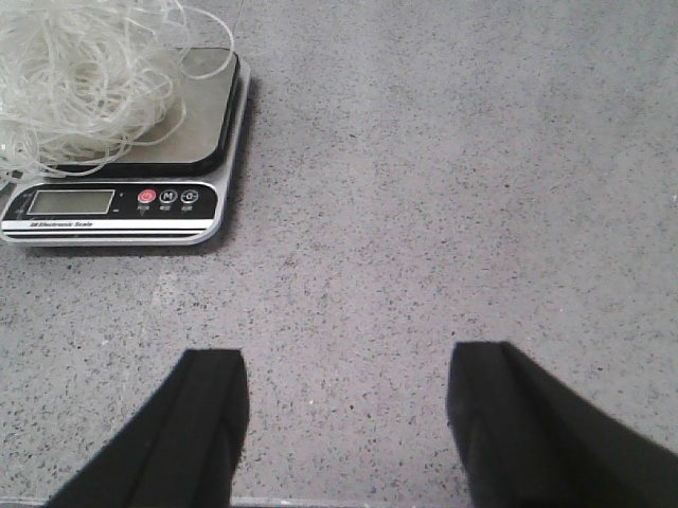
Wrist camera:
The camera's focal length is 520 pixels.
Pixel (293,296) lies at roughly 33 cm from the camera.
Looking at pixel (328,21) and pixel (640,343), what sits nearer the lens is pixel (640,343).
The camera's distance to pixel (431,452) comes out to 27 cm.
